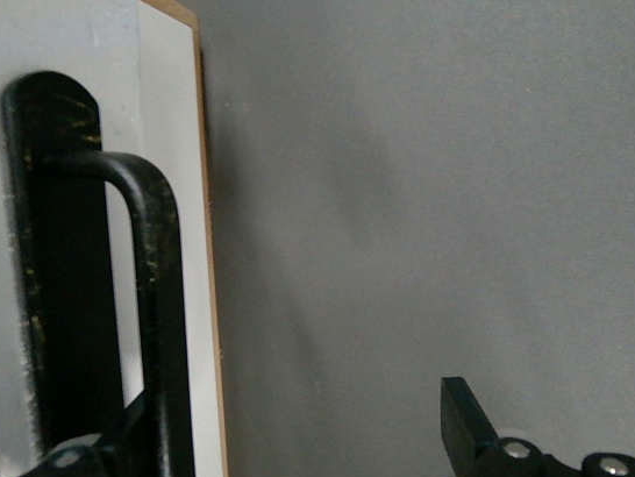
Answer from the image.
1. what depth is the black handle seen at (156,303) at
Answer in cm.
11.5 cm.
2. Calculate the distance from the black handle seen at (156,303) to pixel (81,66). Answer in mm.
81 mm.
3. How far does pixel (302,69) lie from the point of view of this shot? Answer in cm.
26.3 cm.
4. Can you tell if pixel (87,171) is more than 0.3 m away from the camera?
No.
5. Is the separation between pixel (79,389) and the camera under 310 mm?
Yes.
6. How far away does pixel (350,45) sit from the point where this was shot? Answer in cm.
25.3 cm.
